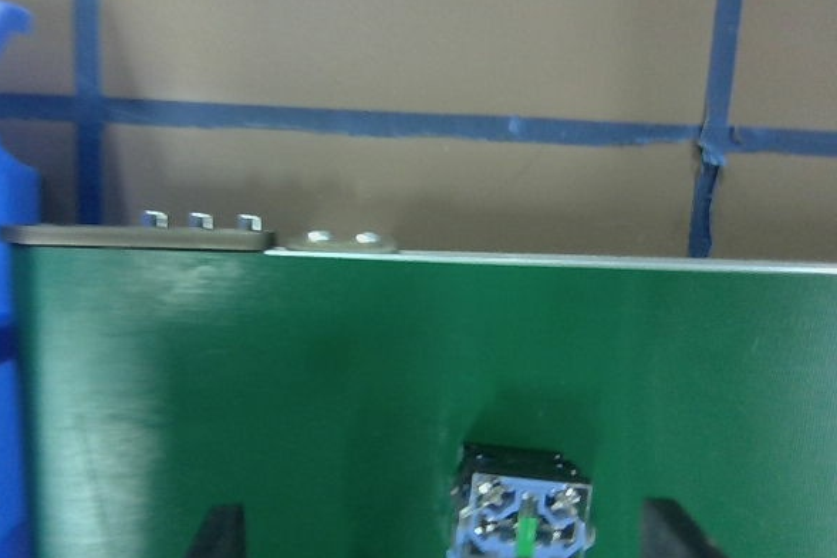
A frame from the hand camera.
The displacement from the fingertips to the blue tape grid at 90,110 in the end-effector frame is 13.0 centimetres to the left, 11.3 centimetres up and 11.1 centimetres forward.
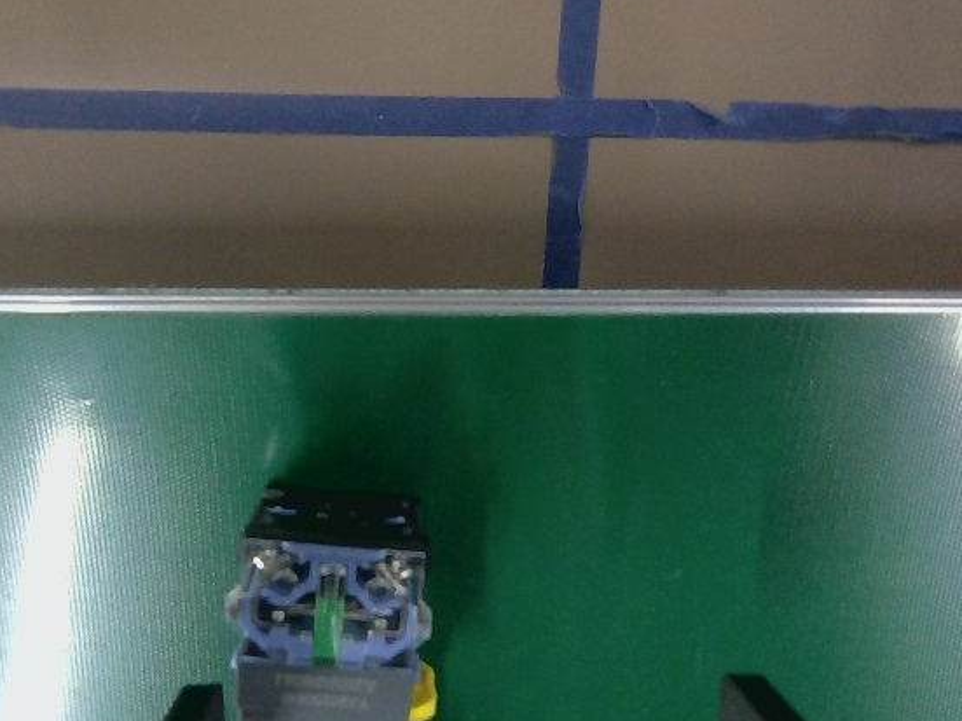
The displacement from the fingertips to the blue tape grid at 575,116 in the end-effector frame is 3.3 centimetres to the right, 12.7 centimetres up and 7.1 centimetres forward.
